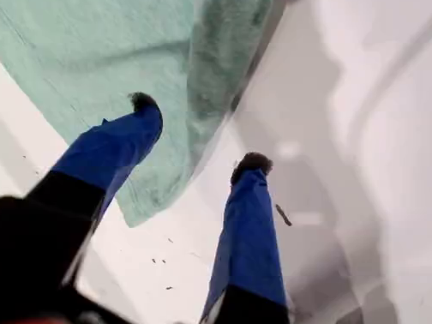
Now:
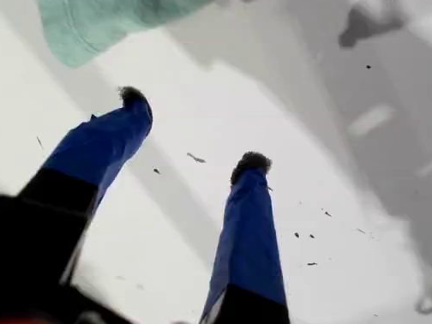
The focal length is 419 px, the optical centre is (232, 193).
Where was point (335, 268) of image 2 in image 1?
[186, 281]
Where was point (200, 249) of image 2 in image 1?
[89, 269]
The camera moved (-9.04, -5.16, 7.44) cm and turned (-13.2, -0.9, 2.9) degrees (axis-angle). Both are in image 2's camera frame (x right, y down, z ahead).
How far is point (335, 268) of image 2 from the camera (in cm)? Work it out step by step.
Match in image 1: (186, 281)
Lens distortion: small
Without the rotation = (186, 281) rotated by (13.2, 0.9, -2.9) degrees = (196, 185)
Shift in x = 196 − 335 = -139 px
Pixels from centre = 196 − 232 = -36 px
Depth = (focal length × move right − pixels from centre × move ahead) ÷ shift = (419 × (-9.04) − (-36) × 7.44) ÷ (-139) = (-3787.76 − (-267.84)) ÷ (-139) = -3519.92 ÷ (-139) = 25.3 cm
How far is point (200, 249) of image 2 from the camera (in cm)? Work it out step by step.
Match in image 1: (89, 269)
Lens distortion: small
Without the rotation = (89, 269) rotated by (13.2, 0.9, -2.9) degrees = (100, 178)
Shift in x = 100 − 200 = -100 px
Pixels from centre = 100 − 232 = -132 px
Depth = (focal length × move right − pixels from centre × move ahead) ÷ shift = (419 × (-9.04) − (-132) × 7.44) ÷ (-100) = (-3787.76 − (-982.08)) ÷ (-100) = -2805.68 ÷ (-100) = 28.1 cm
